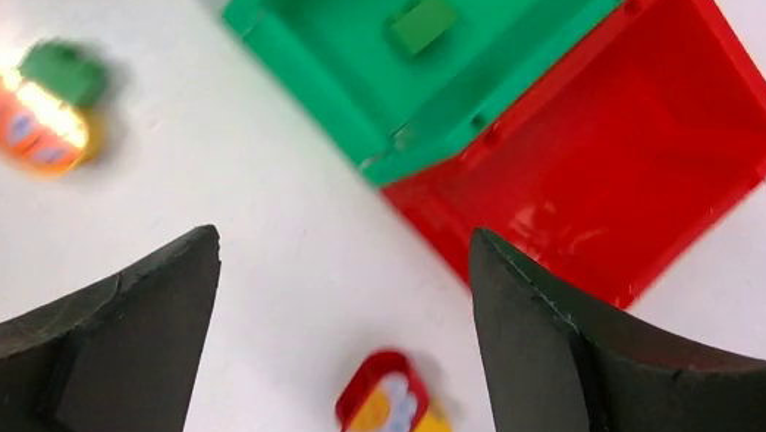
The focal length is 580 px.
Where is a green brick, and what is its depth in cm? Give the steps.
Location: (423, 21)
Opposite edges: (399, 43), (447, 1)
Apparent span = sqrt((447 - 399)^2 + (43 - 1)^2) = 64 px
True span: about 3.3 cm
Distance from the camera = focal length * true span / apparent span = 580 * 3.3 / 64 = 29.9 cm
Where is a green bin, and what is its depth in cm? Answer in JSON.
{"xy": [323, 11], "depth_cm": 32.2}
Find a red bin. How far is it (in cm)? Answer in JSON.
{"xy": [615, 143], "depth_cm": 35.6}
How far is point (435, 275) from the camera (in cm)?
35.6
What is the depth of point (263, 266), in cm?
34.0
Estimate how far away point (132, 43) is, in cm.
31.3
